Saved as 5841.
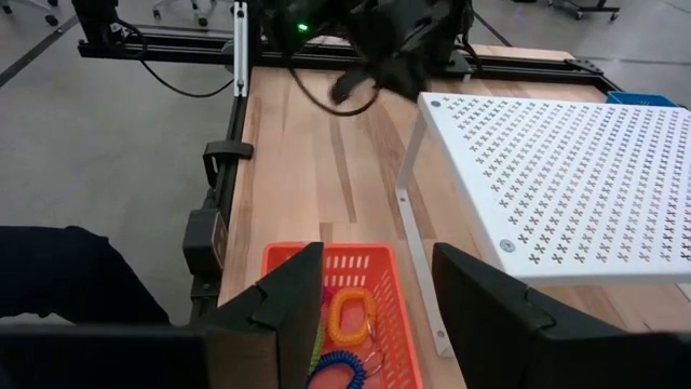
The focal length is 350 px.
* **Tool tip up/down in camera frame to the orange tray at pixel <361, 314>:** Down.
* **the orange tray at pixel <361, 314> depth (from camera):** 31.6 centimeters.
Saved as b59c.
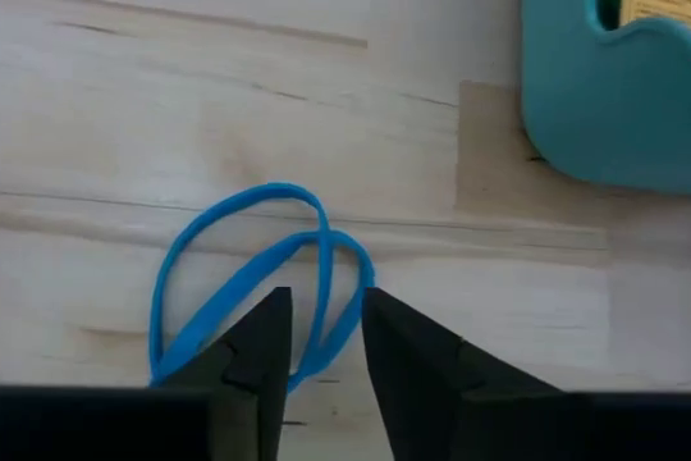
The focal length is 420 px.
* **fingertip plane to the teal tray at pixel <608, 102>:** 0.7 centimeters.
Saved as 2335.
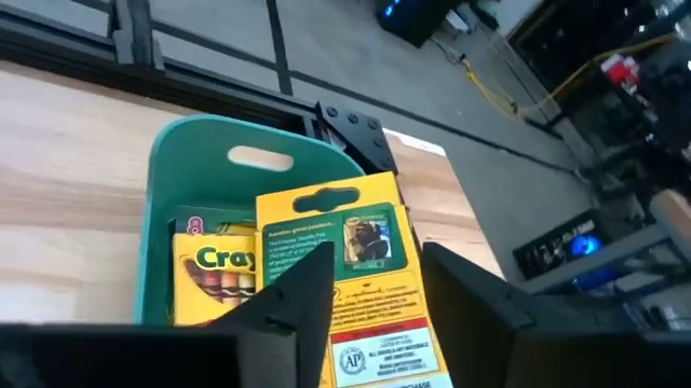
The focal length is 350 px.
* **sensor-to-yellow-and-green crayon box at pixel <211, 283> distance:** 14.0 centimeters.
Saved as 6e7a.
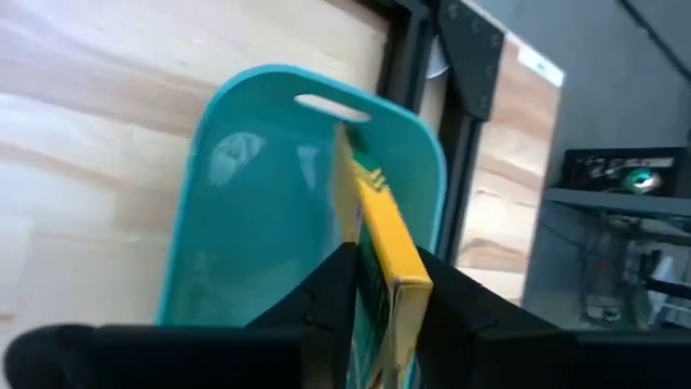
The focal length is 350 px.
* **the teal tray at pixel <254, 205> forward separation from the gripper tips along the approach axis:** 6.2 centimeters.
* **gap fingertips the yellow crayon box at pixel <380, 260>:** 2.6 centimeters.
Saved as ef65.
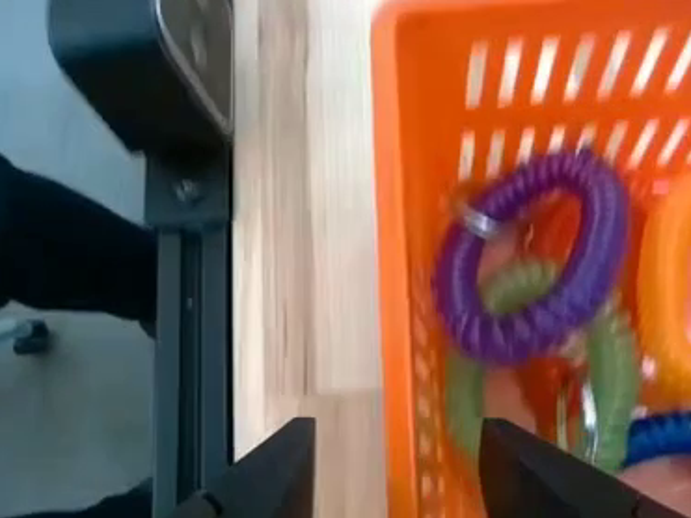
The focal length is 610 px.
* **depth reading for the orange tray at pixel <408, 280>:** 10.1 centimeters.
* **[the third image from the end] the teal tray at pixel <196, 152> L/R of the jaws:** Left.
